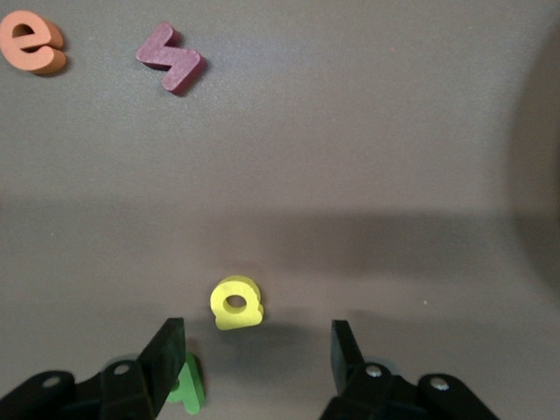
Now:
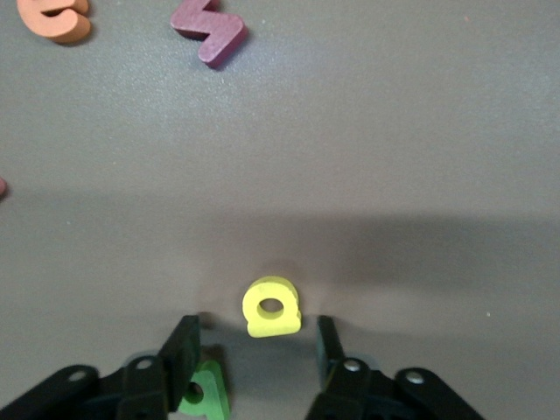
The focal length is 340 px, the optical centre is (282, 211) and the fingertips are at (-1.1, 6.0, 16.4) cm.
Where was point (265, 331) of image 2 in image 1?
[231, 324]
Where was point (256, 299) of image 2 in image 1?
[223, 296]
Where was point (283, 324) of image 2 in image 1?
[247, 317]
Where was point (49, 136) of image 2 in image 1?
[32, 156]
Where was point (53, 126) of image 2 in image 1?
[35, 148]
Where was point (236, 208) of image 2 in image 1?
[202, 216]
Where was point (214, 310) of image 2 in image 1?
[186, 306]
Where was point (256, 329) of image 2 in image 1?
[223, 322]
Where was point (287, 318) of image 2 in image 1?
[250, 312]
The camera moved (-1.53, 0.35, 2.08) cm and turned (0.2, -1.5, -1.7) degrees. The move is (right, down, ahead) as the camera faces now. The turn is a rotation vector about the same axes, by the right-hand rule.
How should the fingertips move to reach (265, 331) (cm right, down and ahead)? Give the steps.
In image 1: (231, 324)
Lens distortion: small
Without the rotation = (231, 324) rotated by (-0.2, 1.5, 1.7) degrees = (237, 323)
Shift in x = 237 - 265 = -28 px
Pixels from centre = 237 - 282 = -45 px
Depth = (focal length * move right - pixels from centre * move ahead) / shift = (340 * (-1.53) - (-45) * 2.08) / (-28) = (-520.2 - (-93.6)) / (-28) = -426.6 / (-28) = 15.2 cm
Right of the camera = (x - centre x) * depth / focal length = (265 - 282) * 15.2 / 340 = -0.8 cm
Down from the camera = (y - centre y) * depth / focal length = (331 - 211) * 15.2 / 340 = 5.4 cm
Offset = (right, down, depth) - fingertips = (-0.8, 5.4, 15.2) - (-1.1, 6.0, 16.4) = (0.3, -0.6, -1.2) cm
Between the fingers? yes
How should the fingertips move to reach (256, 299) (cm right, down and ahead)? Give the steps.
In image 1: (223, 296)
Lens distortion: small
Without the rotation = (223, 296) rotated by (-0.2, 1.5, 1.7) degrees = (230, 295)
Shift in x = 230 - 256 = -26 px
Pixels from centre = 230 - 282 = -52 px
Depth = (focal length * move right - pixels from centre * move ahead) / shift = (340 * (-1.53) - (-52) * 2.08) / (-26) = (-520.2 - (-108.16)) / (-26) = -412.04 / (-26) = 15.8 cm
Right of the camera = (x - centre x) * depth / focal length = (256 - 282) * 15.8 / 340 = -1.2 cm
Down from the camera = (y - centre y) * depth / focal length = (299 - 211) * 15.8 / 340 = 4.1 cm
Offset = (right, down, depth) - fingertips = (-1.2, 4.1, 15.8) - (-1.1, 6.0, 16.4) = (-0.1, -1.9, -0.6) cm
Between the fingers? no
